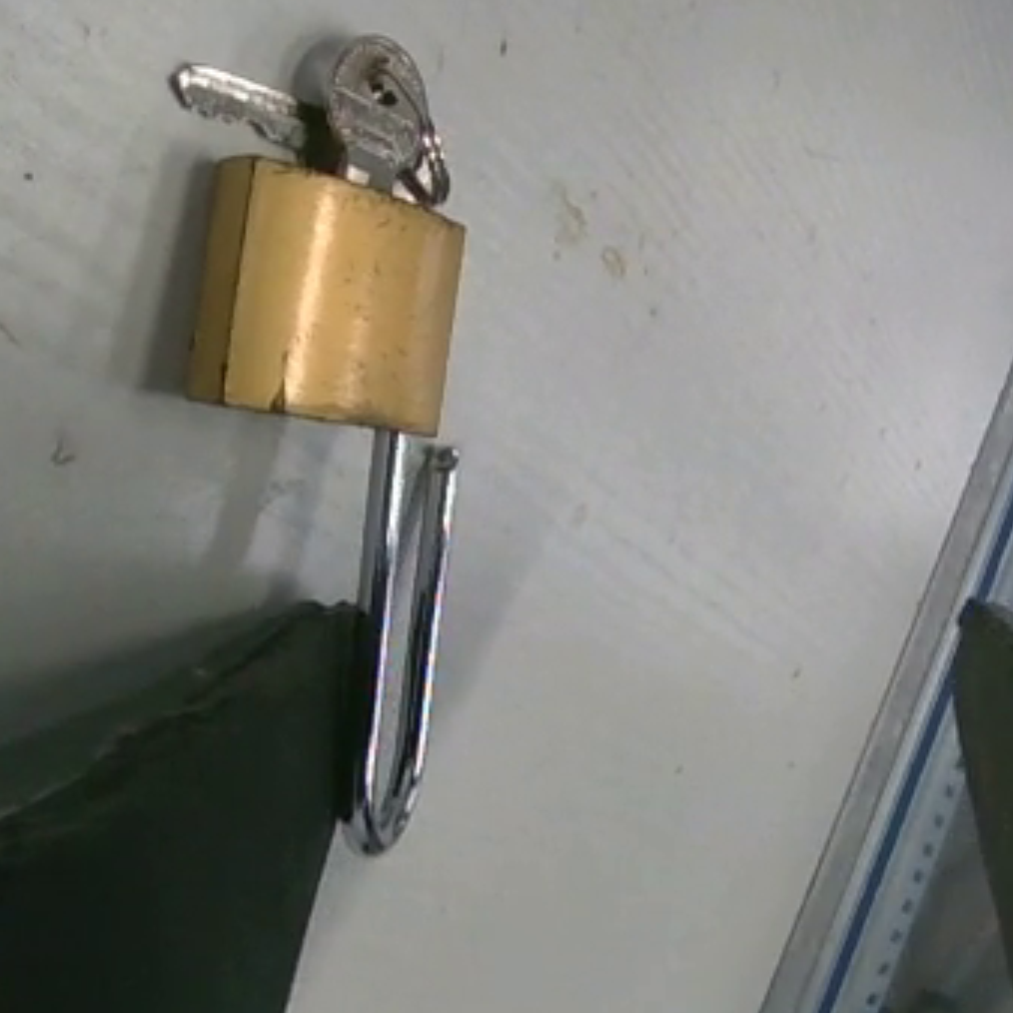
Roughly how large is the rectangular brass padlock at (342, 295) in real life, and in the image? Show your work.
Physical span ≈ 2.8 cm
Edges: (205, 276), (454, 312)
Span in pixels = sqrt((454 - 205)^2 + (312 - 276)^2) = 252 px
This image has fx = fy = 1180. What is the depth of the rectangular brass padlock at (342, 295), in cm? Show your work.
Distance from the camera = focal length * physical span / span in pixels = 1180 * 2.8 / 252 = 13.1 cm
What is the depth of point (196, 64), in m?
0.119
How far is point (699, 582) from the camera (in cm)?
23.0
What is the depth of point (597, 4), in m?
0.166
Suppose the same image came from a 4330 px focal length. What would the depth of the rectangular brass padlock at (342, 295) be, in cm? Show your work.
Distance from the camera = focal length * physical span / span in pixels = 4330 * 2.8 / 252 = 48.1 cm
